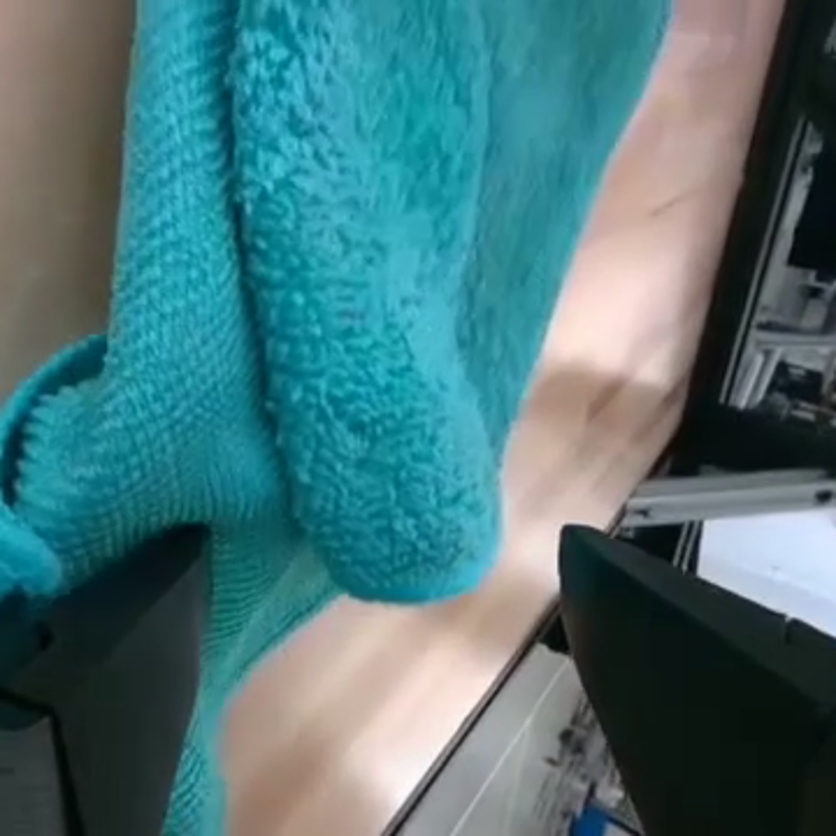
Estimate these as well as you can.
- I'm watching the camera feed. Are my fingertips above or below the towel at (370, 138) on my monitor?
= below
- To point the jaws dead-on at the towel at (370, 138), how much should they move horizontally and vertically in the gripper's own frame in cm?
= 0.3 to the left / 5.7 up
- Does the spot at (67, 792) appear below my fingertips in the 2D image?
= yes
